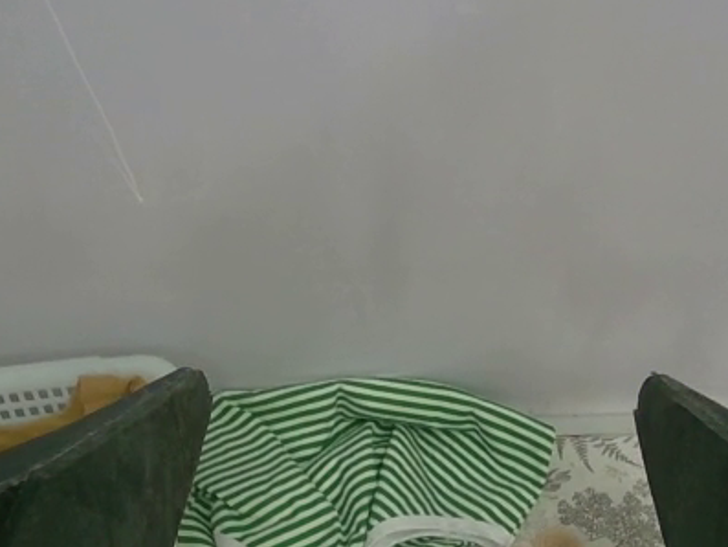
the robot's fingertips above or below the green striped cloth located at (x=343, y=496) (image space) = above
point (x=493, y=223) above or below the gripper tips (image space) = above
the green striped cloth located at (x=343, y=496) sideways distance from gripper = 6.4 centimetres left
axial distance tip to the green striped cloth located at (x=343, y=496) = 15.4 centimetres
